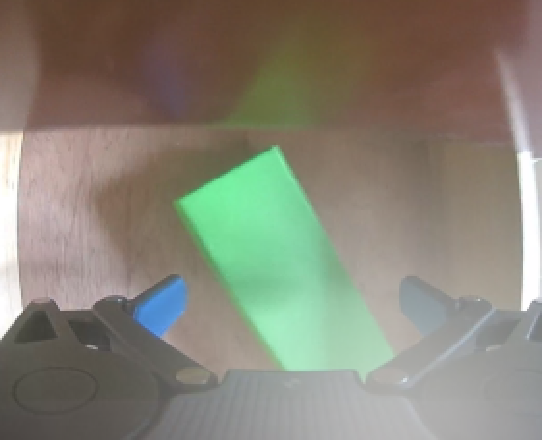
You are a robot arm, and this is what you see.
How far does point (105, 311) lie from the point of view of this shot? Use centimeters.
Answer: 9 cm, roughly.
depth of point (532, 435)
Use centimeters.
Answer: 3 cm from the camera.
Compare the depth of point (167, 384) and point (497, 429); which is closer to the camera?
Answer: Point (497, 429) is the nearer one.
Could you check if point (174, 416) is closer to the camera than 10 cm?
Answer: yes
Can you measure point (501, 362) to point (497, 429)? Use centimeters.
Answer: I get 2 cm.
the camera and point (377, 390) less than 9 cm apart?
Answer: yes
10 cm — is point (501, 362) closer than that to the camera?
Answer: yes
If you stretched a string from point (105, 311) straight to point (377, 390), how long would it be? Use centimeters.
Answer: About 8 cm apart.
